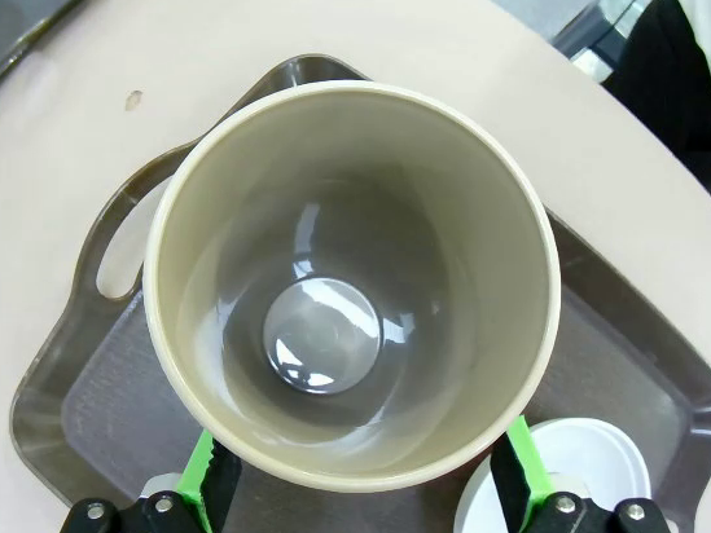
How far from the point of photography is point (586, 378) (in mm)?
260

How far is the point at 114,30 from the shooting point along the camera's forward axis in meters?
0.28

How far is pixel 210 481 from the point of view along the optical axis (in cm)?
10.4

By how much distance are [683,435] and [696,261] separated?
0.13m

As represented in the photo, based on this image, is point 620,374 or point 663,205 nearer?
point 620,374

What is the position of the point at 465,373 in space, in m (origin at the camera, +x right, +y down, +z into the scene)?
(0.028, 0.027, 0.116)

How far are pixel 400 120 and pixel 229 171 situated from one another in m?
0.04

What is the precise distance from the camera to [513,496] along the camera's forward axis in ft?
0.34

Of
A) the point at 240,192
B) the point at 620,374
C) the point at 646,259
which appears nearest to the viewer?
the point at 240,192

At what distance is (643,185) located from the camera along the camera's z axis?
302 millimetres

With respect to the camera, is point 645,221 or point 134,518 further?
point 645,221

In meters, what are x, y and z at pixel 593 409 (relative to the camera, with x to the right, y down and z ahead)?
(0.148, 0.087, 0.256)

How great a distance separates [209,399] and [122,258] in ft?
0.63

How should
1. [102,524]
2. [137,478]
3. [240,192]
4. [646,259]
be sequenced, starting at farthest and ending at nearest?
[646,259] > [137,478] > [240,192] > [102,524]

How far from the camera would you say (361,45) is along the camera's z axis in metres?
0.29

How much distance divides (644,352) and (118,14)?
0.44 metres

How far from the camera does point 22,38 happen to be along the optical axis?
0.873 ft

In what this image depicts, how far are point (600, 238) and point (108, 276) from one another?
30.6 cm

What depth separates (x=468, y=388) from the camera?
0.357 ft

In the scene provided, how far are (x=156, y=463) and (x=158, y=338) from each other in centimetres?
17.9

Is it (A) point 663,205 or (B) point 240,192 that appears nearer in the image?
(B) point 240,192

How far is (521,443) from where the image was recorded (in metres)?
0.11

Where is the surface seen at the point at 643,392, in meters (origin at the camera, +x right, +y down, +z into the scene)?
(0.190, 0.081, 0.263)
